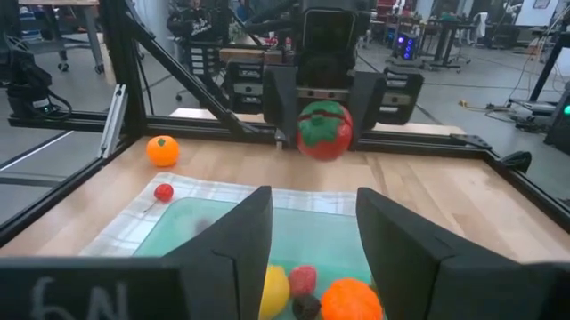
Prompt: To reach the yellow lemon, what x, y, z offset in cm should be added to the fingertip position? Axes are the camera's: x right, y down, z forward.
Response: (-1.7, 9.3, 14.2)

